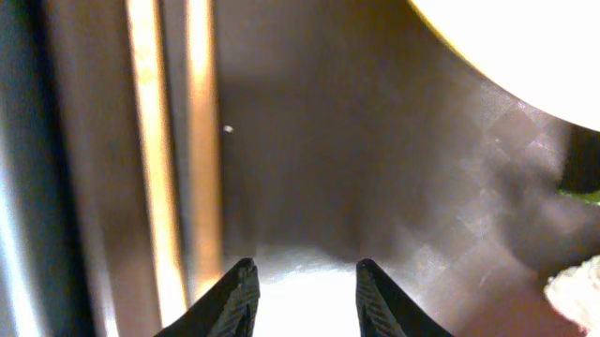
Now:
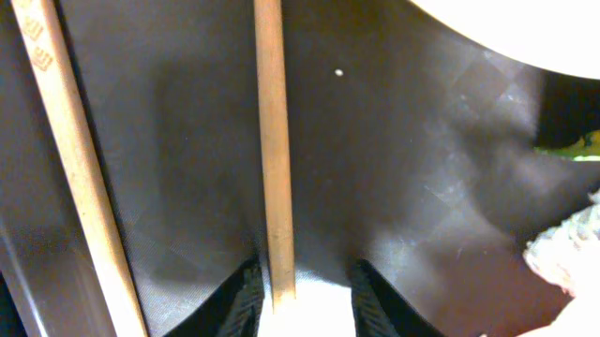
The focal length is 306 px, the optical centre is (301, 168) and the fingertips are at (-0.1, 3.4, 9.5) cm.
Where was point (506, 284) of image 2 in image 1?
[526, 315]
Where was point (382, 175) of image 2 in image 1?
[418, 202]
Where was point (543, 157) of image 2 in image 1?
[567, 200]
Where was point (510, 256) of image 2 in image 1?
[531, 288]
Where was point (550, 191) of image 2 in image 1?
[572, 232]
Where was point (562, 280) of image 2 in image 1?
[580, 317]
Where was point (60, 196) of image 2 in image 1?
[137, 186]
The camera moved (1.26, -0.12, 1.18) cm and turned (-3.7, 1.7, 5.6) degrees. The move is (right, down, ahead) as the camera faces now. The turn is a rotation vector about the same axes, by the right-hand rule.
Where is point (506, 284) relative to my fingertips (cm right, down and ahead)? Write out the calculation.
In image 1: (526, 315)
Lens distortion: small
With the camera's turn undone = (526, 315) rotated by (3.7, -1.7, -5.6) degrees = (518, 268)
Disparity in y = 268 − 284 = -16 px
Pixels from centre = 268 − 168 = 100 px
Depth = (focal length × move down − pixels from centre × move ahead) ÷ disparity = (306 × (-0.12) − 100 × 1.18) ÷ (-16) = (-36.72 − 118) ÷ (-16) = -154.72 ÷ (-16) = 9.7 cm
Right of the camera = (x − centre x) × depth ÷ focal length = (506 − 301) × 9.7 ÷ 306 = 6.5 cm
Down from the camera = (y − centre y) × depth ÷ focal length = (284 − 168) × 9.7 ÷ 306 = 3.7 cm
From the fingertips = (right, down, depth) − fingertips = (6.5, 3.7, 9.7) − (-0.1, 3.4, 9.5) = (6.6, 0.3, 0.2) cm
Would the fingertips close on that exact spot? no
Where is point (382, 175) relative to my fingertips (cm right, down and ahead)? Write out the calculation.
In image 1: (418, 202)
Lens distortion: small
With the camera's turn undone = (418, 202) rotated by (3.7, -1.7, -5.6) degrees = (409, 171)
Disparity in x = 409 − 382 = 27 px
Pixels from centre = 409 − 301 = 108 px
Depth = (focal length × move right − pixels from centre × move ahead) ÷ disparity = (306 × 1.26 − 108 × 1.18) ÷ 27 = (385.56 − 127.44) ÷ 27 = 258.12 ÷ 27 = 9.6 cm
Right of the camera = (x − centre x) × depth ÷ focal length = (382 − 301) × 9.6 ÷ 306 = 2.5 cm
Down from the camera = (y − centre y) × depth ÷ focal length = (175 − 168) × 9.6 ÷ 306 = 0.2 cm
From the fingertips = (right, down, depth) − fingertips = (2.5, 0.2, 9.6) − (-0.1, 3.4, 9.5) = (2.6, -3.2, 0.1) cm
Would the fingertips close on that exact spot? no
